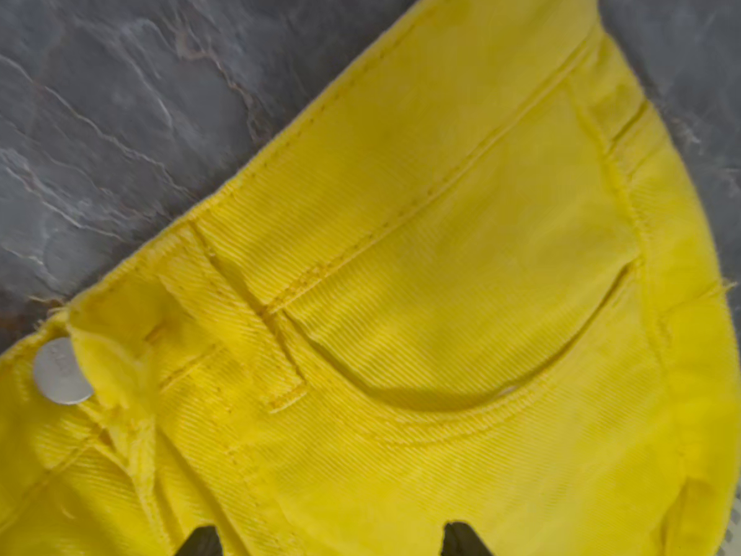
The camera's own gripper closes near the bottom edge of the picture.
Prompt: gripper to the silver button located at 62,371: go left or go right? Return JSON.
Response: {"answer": "left"}

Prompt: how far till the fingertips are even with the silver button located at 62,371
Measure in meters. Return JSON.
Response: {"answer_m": 0.028}

